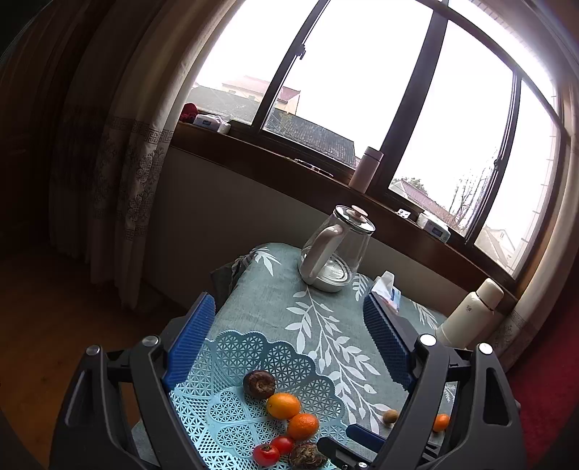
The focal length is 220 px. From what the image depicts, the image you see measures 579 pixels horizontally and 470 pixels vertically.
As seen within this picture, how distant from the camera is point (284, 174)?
737 mm

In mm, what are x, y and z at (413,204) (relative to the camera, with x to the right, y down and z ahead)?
(523, -136, 818)

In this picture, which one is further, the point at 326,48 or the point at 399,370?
the point at 326,48

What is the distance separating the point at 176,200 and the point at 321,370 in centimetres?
82.3

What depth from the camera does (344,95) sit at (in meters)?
0.749

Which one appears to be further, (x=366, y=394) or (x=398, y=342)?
(x=366, y=394)

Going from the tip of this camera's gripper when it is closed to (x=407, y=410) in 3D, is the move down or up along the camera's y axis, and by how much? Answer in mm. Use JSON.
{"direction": "down", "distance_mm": 17}

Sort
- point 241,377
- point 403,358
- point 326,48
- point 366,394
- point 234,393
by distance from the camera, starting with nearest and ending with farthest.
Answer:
point 403,358 → point 234,393 → point 241,377 → point 366,394 → point 326,48

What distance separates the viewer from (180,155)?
0.777 m

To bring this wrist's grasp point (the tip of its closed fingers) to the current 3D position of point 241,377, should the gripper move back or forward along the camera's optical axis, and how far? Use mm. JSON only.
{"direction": "forward", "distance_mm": 114}

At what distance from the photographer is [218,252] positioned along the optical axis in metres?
0.875

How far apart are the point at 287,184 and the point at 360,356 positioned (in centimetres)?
57.2

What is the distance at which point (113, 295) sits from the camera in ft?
2.921

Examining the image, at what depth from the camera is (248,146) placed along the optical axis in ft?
2.391

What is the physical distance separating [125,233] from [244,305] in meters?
0.705

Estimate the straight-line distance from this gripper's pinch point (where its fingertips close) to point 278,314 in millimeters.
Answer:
280

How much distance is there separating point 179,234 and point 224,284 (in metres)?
0.366

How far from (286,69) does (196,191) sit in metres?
0.618

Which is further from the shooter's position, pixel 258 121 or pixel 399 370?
pixel 258 121

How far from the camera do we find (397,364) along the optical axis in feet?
0.239

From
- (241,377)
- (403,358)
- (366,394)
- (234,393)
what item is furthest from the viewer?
(366,394)

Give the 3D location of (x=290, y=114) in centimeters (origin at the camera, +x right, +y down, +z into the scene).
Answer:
(1.4, -49.8, 81.3)

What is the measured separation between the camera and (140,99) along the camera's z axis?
1.978ft

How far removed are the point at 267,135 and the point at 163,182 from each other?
483mm

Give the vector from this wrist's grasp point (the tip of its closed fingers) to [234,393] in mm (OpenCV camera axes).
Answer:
(-66, 161, 92)

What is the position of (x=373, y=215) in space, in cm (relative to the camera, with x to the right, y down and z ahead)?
(29.7, -7.4, 72.8)

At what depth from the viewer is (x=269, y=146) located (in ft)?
2.729
